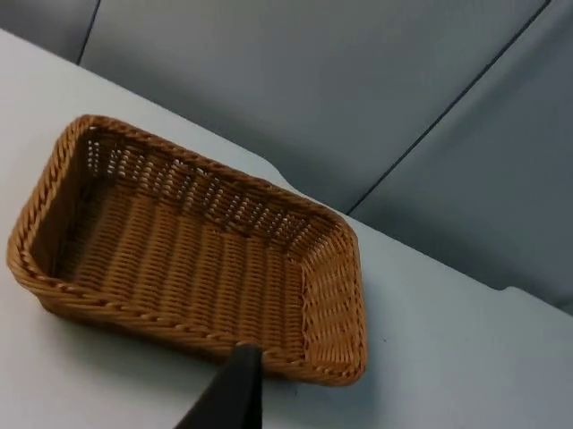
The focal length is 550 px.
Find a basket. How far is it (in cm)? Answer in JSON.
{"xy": [189, 259], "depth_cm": 52.2}
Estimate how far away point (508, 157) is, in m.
0.699
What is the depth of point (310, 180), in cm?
75.5
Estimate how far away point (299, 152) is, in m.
0.726
